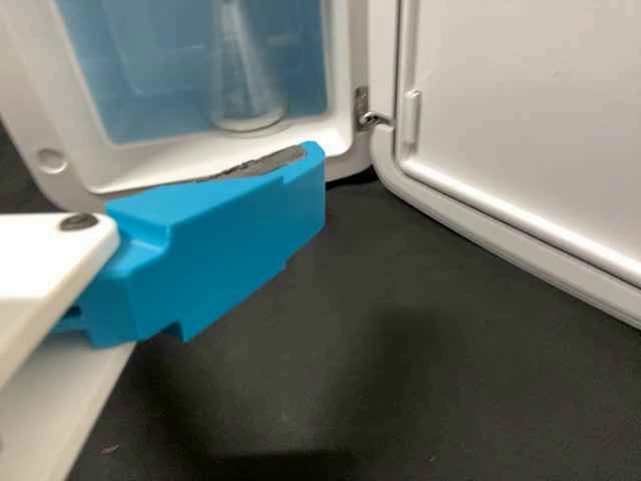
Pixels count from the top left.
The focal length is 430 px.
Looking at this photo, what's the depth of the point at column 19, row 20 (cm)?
Roughly 27.4 centimeters from the viewpoint.

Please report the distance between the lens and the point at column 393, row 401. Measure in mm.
The point at column 393, row 401 sits about 211 millimeters away.

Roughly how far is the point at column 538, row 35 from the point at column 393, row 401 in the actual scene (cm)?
Straight line: 18.8 centimeters.

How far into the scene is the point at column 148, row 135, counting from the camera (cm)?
39.8 centimeters, roughly.

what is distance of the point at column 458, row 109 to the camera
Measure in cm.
About 26.5 centimeters.

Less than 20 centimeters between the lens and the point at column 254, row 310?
No

